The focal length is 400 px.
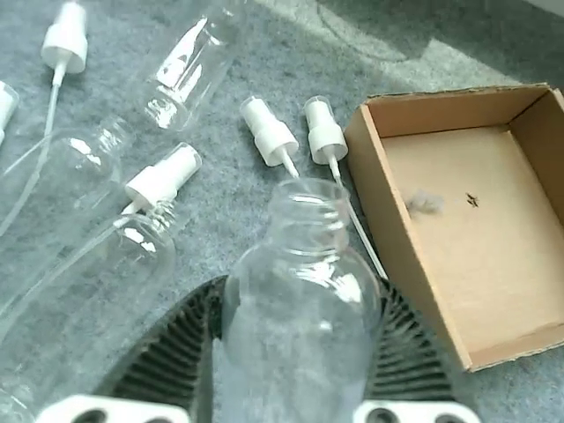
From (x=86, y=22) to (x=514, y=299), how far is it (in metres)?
0.316

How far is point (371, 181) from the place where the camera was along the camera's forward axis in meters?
0.230

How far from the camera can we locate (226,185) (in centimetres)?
23.7

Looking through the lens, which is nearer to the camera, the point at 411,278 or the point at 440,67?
the point at 411,278

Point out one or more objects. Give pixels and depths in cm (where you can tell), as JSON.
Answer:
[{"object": "clear bottle", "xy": [299, 339]}, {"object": "cardboard box", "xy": [458, 219], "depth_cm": 26.1}]

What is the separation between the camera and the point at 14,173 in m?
0.213

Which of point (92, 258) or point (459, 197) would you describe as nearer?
point (92, 258)

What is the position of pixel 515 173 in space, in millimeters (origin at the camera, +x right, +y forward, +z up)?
(160, 286, 28)

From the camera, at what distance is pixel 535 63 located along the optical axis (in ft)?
1.131

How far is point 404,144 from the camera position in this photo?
0.276 m

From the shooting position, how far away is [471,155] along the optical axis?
284 millimetres

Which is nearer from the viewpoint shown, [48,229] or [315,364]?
[315,364]

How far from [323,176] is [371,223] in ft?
0.141

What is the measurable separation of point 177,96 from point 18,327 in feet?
0.504

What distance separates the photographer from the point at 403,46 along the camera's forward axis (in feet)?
1.037

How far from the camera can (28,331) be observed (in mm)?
187

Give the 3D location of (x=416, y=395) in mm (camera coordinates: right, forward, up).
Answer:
(25, 81, -37)

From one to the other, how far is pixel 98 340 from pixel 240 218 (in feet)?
0.309
